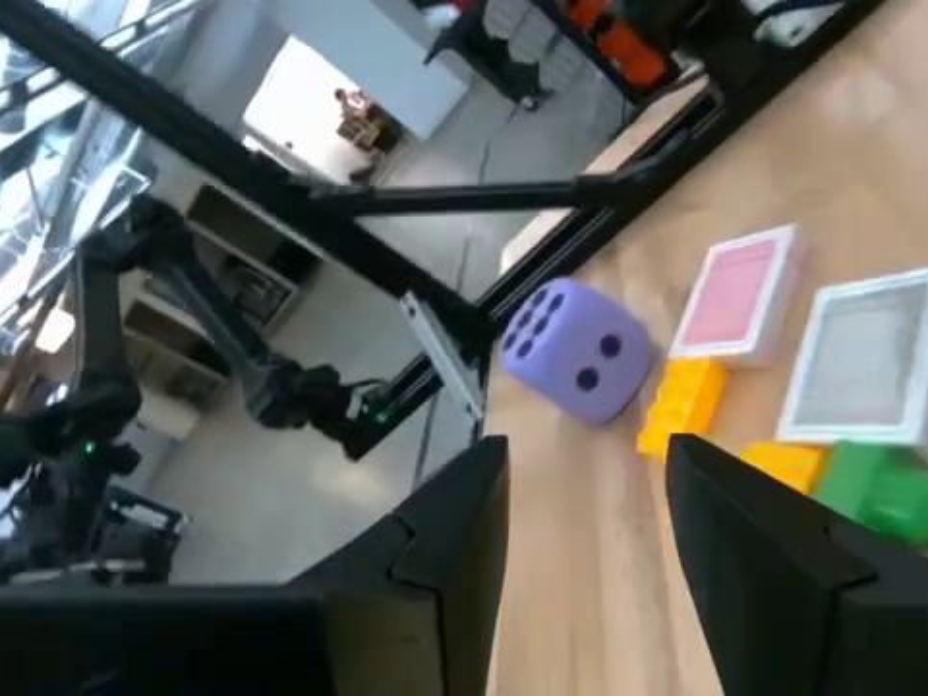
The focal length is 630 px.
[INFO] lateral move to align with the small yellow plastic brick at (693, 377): right 9 centimeters
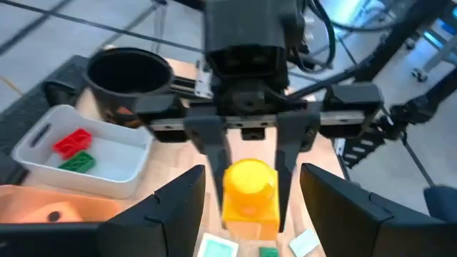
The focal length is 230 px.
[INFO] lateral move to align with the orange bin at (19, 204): left 35 centimeters
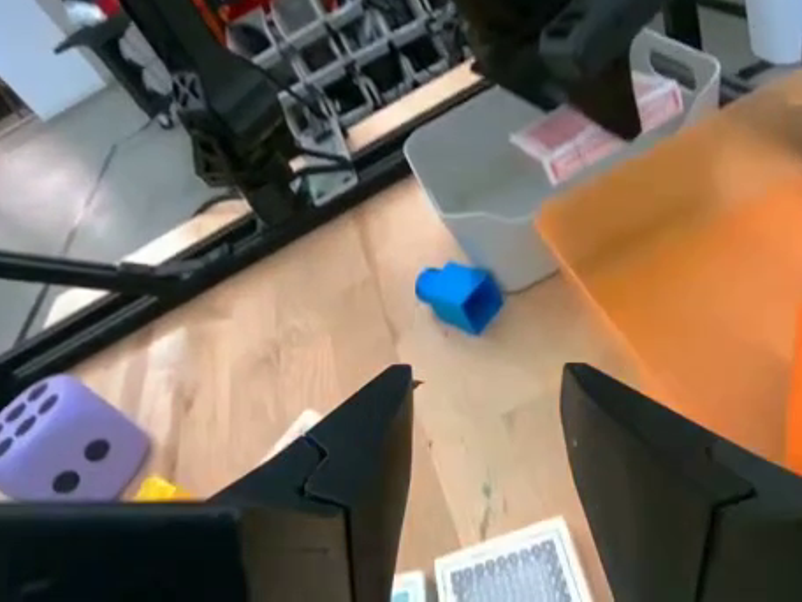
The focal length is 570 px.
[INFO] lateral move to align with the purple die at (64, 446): left 26 centimeters
